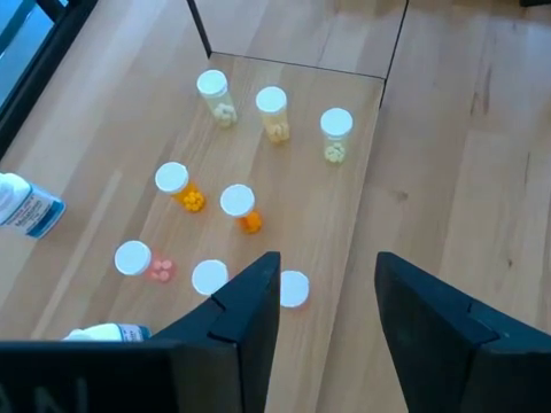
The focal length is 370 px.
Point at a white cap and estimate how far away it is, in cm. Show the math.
Pixel: (132, 258)
Edges: (115, 257), (150, 257)
Size in pixels = 150 - 115 = 35 px
Real size ≈ 2.8 cm
Distance from the camera = focal length * real size / size in pixels = 370 * 2.8 / 35 = 29.6 cm
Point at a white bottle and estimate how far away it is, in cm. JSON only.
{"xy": [15, 205], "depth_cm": 36.4}
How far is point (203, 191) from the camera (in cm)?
36.9
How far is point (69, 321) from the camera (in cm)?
38.0
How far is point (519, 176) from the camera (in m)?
0.396
